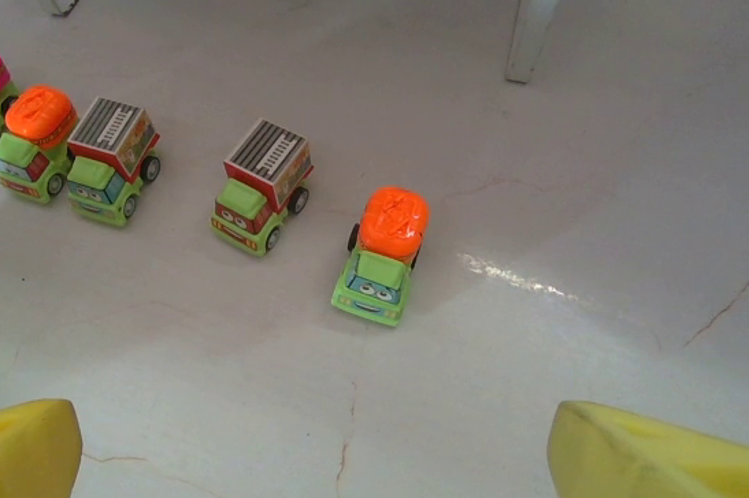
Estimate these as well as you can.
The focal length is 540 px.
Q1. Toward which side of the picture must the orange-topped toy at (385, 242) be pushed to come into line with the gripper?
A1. Left

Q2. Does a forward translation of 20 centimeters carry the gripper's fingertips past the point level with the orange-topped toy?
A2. Yes

